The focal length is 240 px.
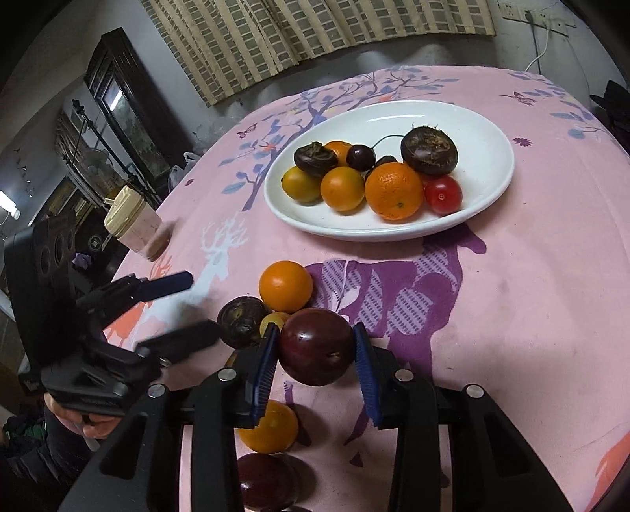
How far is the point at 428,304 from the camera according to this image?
13.6 cm

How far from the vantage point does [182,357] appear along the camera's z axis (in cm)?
11.4

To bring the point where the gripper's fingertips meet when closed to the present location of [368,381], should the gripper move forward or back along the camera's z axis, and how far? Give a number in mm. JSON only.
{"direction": "back", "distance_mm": 46}

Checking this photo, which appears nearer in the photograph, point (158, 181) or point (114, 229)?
point (114, 229)

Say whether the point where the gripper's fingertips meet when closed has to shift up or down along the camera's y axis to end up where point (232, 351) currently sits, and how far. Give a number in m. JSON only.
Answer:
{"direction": "down", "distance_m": 0.030}

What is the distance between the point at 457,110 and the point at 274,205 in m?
0.242

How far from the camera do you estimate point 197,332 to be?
4.87 inches

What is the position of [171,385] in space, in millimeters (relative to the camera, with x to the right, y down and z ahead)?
(-137, 111, 179)

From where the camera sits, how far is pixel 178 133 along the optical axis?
1.252 meters

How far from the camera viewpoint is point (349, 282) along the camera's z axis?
16.7cm

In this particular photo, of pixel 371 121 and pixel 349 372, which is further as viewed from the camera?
pixel 371 121

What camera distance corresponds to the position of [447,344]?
11.8 centimetres

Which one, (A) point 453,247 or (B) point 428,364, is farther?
(A) point 453,247

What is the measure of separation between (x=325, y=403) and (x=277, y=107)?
678 mm

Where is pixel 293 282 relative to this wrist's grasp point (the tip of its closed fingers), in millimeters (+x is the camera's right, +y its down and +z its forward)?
(-17, -27, 29)

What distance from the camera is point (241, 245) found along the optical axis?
25.2cm

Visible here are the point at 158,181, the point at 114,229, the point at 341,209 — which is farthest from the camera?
the point at 158,181

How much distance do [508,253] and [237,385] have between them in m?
0.175

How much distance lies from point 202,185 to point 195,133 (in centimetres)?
131.1

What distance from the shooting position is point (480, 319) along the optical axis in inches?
4.60

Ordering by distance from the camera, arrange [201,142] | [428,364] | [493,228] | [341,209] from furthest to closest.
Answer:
1. [201,142]
2. [341,209]
3. [493,228]
4. [428,364]

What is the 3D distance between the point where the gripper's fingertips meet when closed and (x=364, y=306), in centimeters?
4.0

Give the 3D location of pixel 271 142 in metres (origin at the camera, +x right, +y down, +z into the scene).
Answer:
(-0.084, -0.234, 0.404)

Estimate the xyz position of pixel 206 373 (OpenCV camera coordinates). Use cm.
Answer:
(-9.2, 8.7, 17.4)

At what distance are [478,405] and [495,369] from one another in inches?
2.47

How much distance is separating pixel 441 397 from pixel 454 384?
5.3cm

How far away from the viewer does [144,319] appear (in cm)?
25.7
